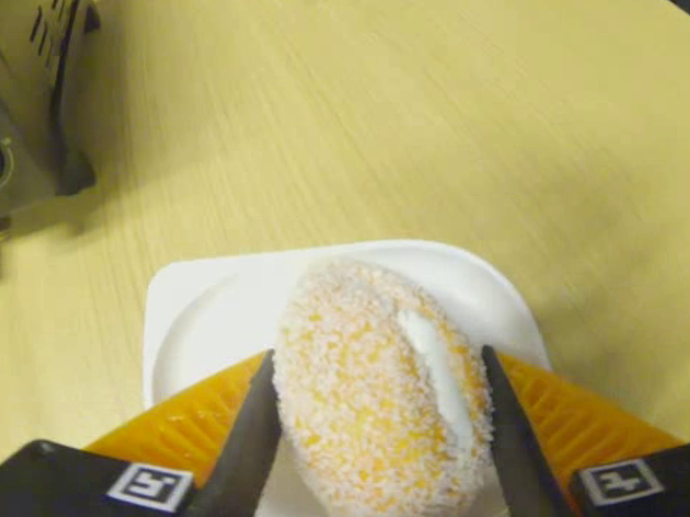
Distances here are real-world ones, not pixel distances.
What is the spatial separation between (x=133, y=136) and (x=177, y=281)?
10.7 centimetres

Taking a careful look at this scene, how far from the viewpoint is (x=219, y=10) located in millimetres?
272

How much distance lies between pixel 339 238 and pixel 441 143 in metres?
0.07

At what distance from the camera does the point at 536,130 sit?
0.22 meters

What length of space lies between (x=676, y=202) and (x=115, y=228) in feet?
0.89

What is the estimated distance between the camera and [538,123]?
219mm

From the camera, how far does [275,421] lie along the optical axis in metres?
0.13

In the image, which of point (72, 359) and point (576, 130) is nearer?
point (72, 359)

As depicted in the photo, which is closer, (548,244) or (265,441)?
(265,441)

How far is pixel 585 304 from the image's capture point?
0.580 ft

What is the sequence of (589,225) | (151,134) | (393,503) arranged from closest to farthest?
(393,503)
(589,225)
(151,134)

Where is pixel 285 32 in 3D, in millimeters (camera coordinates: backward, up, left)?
(-256, 156, 39)

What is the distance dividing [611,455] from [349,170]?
0.551 ft

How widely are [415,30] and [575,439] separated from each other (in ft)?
0.87

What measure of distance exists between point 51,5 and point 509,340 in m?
0.29

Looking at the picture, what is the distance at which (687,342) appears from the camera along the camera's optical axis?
0.543 ft

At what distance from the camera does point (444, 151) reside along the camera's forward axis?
0.21 m

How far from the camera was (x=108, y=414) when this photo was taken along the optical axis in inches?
6.33

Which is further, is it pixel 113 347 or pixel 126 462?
pixel 113 347

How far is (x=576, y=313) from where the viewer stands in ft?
0.58

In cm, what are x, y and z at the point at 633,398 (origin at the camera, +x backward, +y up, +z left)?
(-15.8, -7.1, -11.2)

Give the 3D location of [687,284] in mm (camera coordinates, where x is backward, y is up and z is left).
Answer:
(-177, -22, -156)

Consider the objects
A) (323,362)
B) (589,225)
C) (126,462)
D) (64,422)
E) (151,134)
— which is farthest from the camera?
(151,134)
